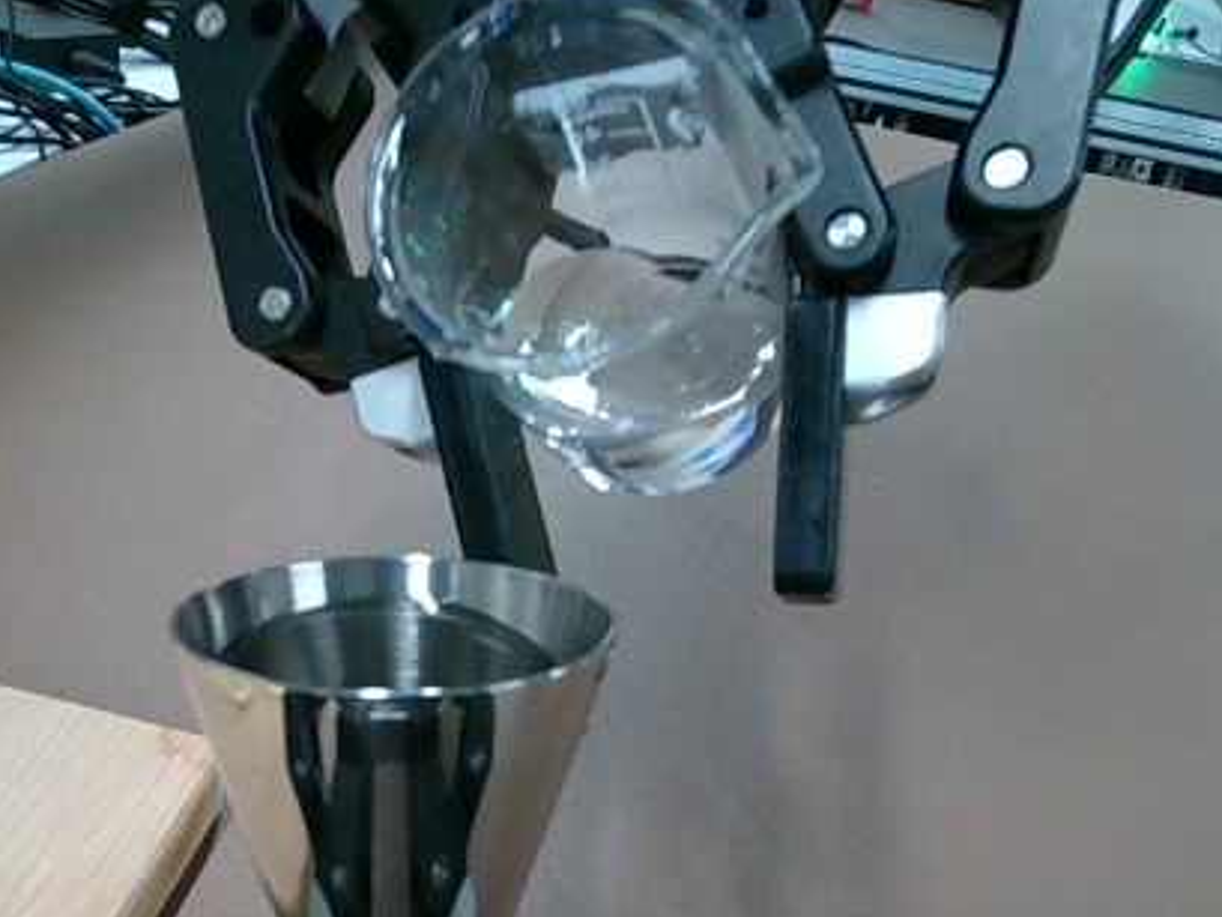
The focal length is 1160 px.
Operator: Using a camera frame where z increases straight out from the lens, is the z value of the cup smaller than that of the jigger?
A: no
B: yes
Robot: A: no
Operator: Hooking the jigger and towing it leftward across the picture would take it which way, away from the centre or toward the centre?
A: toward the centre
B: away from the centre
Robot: B: away from the centre
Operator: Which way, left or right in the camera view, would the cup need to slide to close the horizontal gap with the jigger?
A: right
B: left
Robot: B: left
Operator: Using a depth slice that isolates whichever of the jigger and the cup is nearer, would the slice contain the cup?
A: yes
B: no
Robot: B: no
